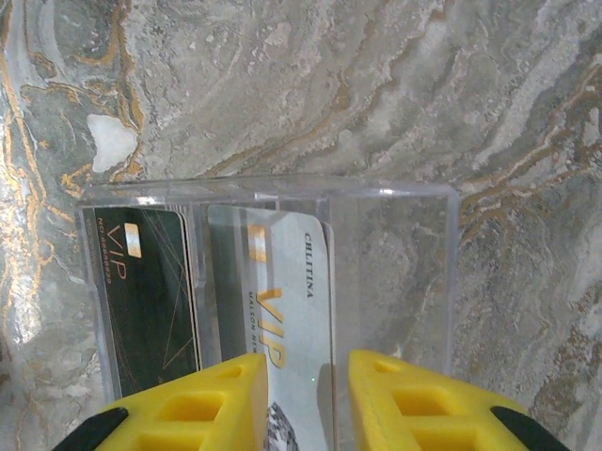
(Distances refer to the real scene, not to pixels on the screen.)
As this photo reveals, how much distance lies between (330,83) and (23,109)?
0.115 m

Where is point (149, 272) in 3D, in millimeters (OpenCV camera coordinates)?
(-47, 14, 113)

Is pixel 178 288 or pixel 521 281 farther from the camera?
pixel 521 281

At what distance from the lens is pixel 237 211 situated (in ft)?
0.361

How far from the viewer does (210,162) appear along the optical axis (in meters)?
0.145

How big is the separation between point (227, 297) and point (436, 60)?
0.124 metres

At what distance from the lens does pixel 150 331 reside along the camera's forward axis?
117 millimetres

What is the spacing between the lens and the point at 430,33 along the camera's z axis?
147 millimetres

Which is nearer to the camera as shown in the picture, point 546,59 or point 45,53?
point 45,53

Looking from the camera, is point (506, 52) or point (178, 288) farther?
point (506, 52)

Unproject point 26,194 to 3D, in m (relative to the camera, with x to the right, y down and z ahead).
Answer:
(-0.105, -0.012, 0.138)

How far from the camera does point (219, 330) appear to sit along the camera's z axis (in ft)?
0.388

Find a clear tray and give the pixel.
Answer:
[451,273]

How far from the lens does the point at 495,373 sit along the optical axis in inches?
7.02

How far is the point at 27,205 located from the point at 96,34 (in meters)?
0.069

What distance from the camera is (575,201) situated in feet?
0.551

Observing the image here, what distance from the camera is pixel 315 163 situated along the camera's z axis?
15.0cm

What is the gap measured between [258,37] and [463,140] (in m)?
0.094
